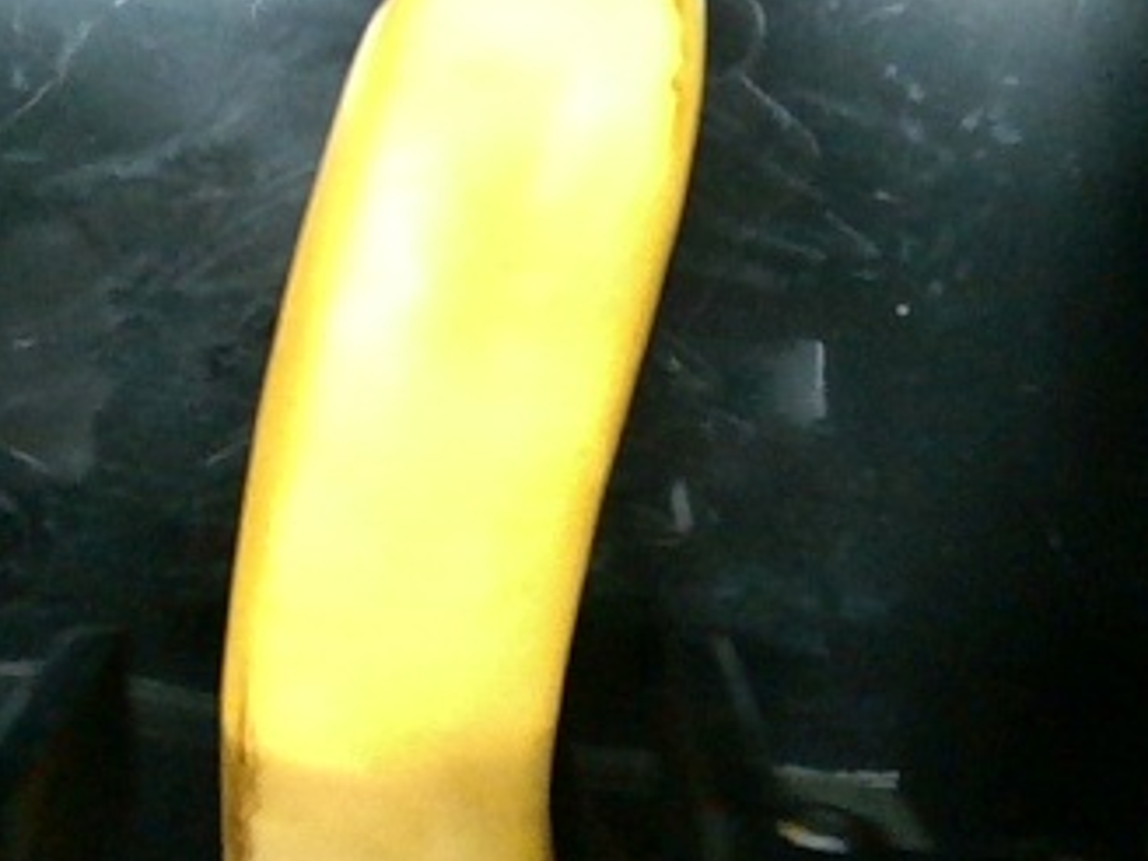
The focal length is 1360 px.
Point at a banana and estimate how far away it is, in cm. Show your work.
Position in the image: (484, 243)
Edge pixels: (261, 415), (613, 448)
Size in pixels = sqrt((613 - 261)**2 + (448 - 415)**2) = 354 px
Actual size ~ 3.2 cm
Distance = focal length * actual size / size in pixels = 1360 * 3.2 / 354 = 12.3 cm
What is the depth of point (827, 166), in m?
0.152
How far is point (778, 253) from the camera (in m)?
0.154
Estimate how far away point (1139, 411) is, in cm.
15.4
